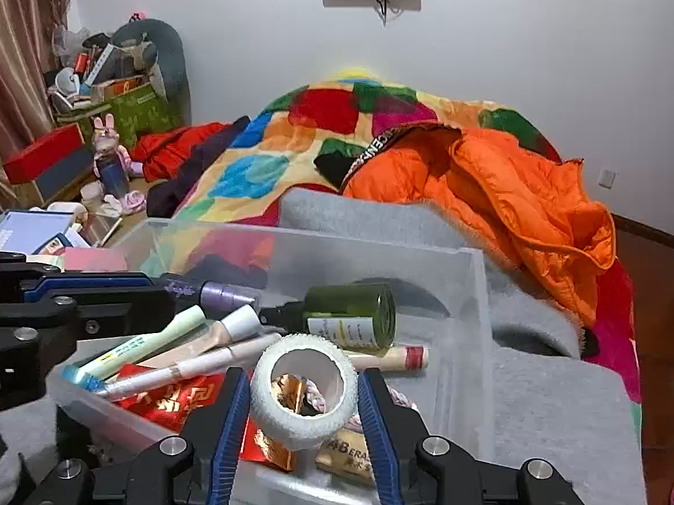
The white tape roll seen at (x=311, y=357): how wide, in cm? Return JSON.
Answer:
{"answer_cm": 4.0}
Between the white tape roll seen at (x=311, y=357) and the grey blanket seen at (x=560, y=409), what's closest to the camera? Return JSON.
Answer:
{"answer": "white tape roll"}
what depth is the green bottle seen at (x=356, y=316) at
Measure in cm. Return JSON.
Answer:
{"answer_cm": 21.0}
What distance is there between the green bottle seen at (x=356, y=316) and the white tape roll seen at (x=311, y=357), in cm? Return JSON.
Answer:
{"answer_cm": 8.6}
